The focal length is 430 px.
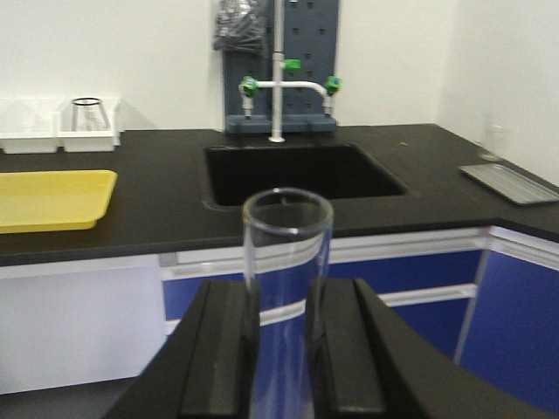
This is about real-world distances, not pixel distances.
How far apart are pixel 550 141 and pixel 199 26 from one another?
110.7 cm

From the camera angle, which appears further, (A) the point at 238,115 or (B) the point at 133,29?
(A) the point at 238,115

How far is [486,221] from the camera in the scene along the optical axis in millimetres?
1019

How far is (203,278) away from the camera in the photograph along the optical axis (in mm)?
935

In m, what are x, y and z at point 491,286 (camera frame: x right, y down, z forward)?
(0.546, 0.233, 1.120)

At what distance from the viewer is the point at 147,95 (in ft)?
4.787

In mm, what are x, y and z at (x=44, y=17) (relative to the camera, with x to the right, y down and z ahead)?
(-701, -536, 1298)

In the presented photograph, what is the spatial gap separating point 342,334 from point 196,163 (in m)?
1.180

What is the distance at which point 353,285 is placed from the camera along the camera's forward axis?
0.115m

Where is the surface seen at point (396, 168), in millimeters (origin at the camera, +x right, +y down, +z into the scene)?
(348, -84, 1280)

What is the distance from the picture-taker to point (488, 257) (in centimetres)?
109.7

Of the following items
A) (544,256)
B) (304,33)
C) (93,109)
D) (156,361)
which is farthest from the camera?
(304,33)

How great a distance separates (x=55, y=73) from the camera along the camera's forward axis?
137.1 cm

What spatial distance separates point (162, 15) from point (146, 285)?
836mm

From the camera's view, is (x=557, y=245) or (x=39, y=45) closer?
(x=557, y=245)

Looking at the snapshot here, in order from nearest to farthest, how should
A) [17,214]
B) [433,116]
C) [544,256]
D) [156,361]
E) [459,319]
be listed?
1. [156,361]
2. [17,214]
3. [544,256]
4. [459,319]
5. [433,116]

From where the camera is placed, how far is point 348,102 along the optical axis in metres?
1.627

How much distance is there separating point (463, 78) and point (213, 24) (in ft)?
2.943

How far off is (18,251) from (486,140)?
51.28 inches

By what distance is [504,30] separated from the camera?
4.410ft

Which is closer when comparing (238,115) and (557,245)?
(557,245)

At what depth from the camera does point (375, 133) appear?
1.597m

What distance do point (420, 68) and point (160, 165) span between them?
104.1 centimetres
